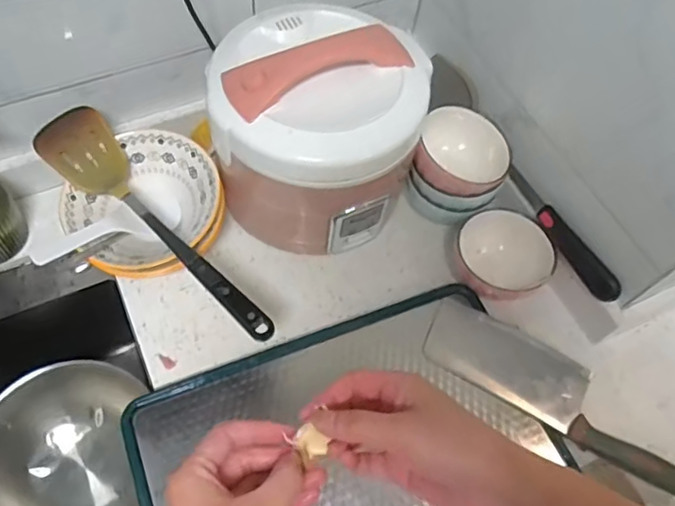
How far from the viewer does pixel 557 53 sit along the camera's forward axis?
62.4 cm

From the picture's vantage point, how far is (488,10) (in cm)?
68.5

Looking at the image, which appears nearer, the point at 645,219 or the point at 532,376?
the point at 645,219

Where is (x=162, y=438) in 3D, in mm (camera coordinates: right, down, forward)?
(-179, 190, 585)

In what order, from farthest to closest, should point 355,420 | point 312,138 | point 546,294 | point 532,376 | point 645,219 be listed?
point 546,294
point 532,376
point 645,219
point 312,138
point 355,420

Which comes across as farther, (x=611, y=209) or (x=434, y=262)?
(x=434, y=262)

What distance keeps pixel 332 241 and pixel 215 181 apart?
149 mm

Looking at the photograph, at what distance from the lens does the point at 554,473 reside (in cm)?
33.9

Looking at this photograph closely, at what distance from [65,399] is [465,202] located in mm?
571

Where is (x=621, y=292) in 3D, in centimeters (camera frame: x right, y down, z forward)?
(30.9, 4.3, 65.5)

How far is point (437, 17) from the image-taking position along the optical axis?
79.0 cm

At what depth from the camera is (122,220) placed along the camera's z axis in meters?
0.633

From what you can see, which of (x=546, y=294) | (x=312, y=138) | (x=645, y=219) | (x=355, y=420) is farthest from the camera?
(x=546, y=294)

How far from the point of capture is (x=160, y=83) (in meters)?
0.703

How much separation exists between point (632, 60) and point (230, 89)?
372 mm

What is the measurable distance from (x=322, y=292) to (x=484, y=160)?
0.829ft

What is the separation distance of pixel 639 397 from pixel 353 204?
1.288 feet

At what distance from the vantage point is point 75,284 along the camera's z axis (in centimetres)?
70.3

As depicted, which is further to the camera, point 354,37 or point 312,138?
point 354,37

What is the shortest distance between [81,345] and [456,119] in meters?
0.627

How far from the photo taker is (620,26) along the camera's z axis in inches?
21.44

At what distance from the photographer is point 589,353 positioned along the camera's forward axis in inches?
27.81

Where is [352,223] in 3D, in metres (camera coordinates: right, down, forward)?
(0.016, -0.032, 0.640)
